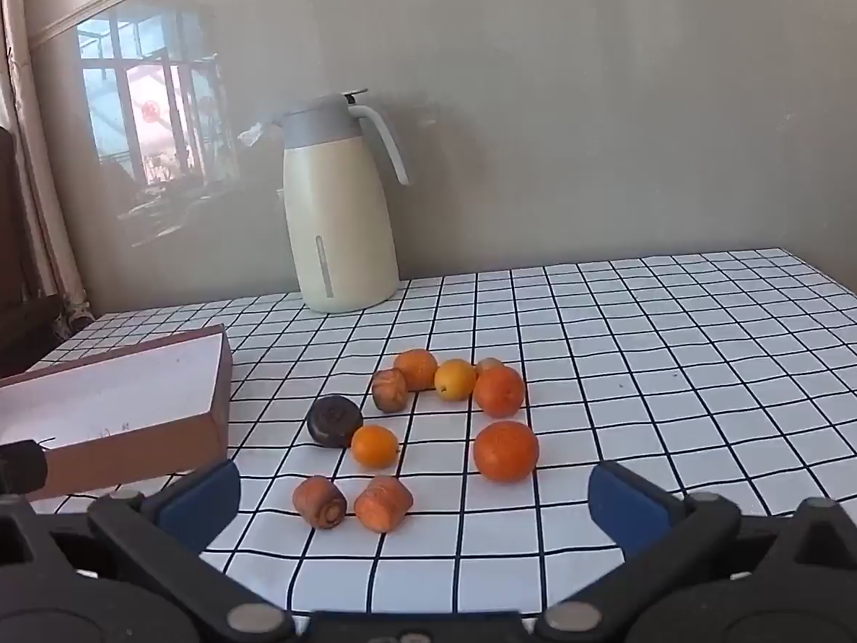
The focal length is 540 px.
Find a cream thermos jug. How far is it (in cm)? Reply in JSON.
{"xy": [335, 199], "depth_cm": 62.3}
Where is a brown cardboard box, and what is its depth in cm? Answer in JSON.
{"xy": [134, 412], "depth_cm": 49.3}
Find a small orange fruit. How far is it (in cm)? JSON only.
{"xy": [507, 444], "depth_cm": 32.5}
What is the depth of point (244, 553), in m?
0.309
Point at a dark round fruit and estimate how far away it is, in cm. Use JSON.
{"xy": [335, 418], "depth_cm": 39.7}
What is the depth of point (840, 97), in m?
0.568
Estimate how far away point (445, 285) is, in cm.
65.1
